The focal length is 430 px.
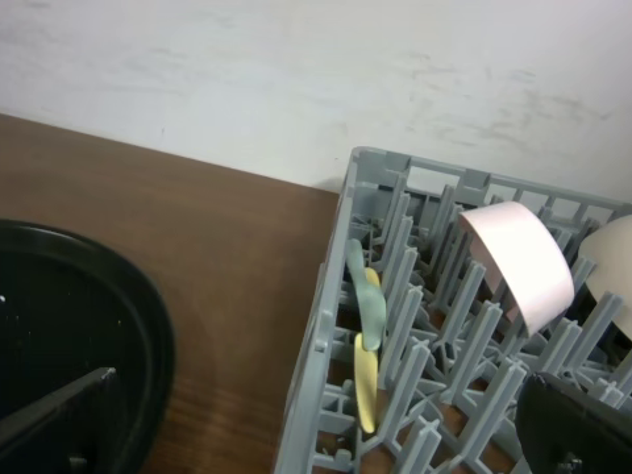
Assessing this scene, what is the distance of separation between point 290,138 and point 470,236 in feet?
1.095

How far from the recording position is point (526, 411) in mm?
93

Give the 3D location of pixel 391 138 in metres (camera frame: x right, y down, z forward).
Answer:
(0.105, -0.135, 0.587)

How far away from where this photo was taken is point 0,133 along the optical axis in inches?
24.32

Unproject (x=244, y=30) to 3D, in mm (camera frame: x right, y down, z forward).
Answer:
(-94, -271, 560)

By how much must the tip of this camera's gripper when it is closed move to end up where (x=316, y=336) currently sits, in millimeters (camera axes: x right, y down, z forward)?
(-1, 15, 120)

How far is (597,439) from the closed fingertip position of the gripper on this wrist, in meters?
0.052

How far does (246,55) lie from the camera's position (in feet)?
1.883

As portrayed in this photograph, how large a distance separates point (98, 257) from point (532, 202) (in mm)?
485

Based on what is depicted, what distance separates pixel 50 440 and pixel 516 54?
0.582 meters

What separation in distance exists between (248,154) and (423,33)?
0.291 meters

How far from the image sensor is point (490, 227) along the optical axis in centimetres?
33.0

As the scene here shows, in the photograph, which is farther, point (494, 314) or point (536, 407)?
point (494, 314)

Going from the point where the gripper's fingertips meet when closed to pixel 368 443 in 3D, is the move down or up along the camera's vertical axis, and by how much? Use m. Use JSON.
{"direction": "down", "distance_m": 0.092}

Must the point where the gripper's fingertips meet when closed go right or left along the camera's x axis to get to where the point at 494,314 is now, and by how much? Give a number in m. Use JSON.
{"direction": "right", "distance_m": 0.115}

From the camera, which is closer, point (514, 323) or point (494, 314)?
point (494, 314)

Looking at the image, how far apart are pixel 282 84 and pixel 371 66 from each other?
0.406ft

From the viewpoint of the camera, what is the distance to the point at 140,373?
0.978 feet

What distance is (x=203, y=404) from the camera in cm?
28.9

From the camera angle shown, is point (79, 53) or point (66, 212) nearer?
point (66, 212)

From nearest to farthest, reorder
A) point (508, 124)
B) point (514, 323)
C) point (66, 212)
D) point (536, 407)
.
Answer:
1. point (536, 407)
2. point (514, 323)
3. point (66, 212)
4. point (508, 124)

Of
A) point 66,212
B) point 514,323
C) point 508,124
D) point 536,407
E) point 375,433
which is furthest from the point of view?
point 508,124

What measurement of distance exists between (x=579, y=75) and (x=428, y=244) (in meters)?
0.274

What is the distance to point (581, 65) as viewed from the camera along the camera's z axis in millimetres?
500

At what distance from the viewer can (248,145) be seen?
24.91 inches

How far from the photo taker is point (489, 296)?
0.358 meters

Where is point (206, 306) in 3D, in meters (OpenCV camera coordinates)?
(-0.096, 0.060, 0.375)
